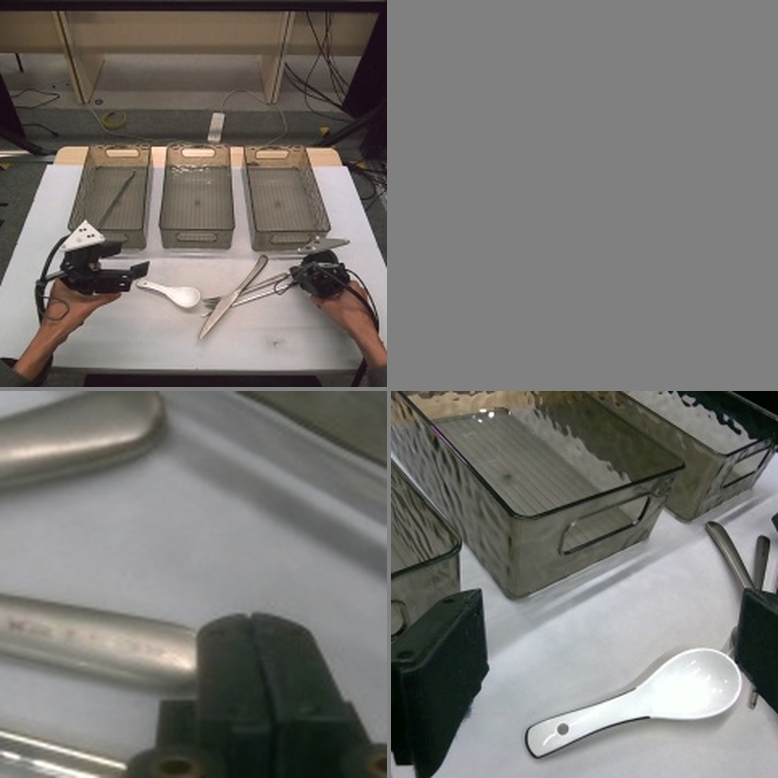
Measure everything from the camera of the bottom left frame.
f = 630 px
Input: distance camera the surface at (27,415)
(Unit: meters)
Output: 0.135 meters
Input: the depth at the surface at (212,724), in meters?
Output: 0.074 meters
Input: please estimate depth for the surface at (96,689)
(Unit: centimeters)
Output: 11.8 centimeters
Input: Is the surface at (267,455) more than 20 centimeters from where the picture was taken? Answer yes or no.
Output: no
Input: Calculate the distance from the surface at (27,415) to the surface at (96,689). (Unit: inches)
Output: 2.4 inches
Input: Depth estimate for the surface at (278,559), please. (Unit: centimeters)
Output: 13.0 centimeters
